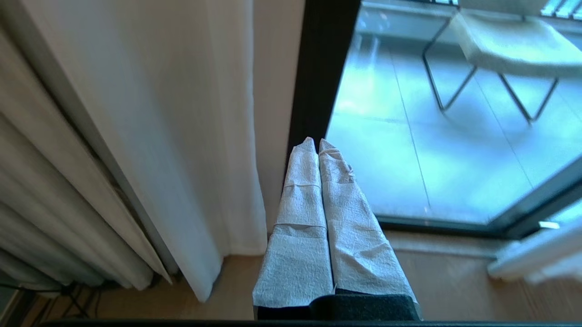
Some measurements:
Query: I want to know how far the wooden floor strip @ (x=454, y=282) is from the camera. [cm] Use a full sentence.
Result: The z-distance from the camera to the wooden floor strip @ (x=454, y=282) is 126cm.
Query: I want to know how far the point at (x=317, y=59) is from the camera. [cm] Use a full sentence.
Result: The z-distance from the camera to the point at (x=317, y=59) is 66cm.
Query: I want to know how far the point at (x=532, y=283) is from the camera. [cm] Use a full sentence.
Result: The z-distance from the camera to the point at (x=532, y=283) is 128cm.
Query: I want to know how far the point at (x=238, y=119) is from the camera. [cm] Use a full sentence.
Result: The z-distance from the camera to the point at (x=238, y=119) is 57cm.
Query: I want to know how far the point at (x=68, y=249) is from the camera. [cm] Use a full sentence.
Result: The z-distance from the camera to the point at (x=68, y=249) is 78cm.
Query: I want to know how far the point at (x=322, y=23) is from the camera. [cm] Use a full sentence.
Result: The z-distance from the camera to the point at (x=322, y=23) is 59cm.
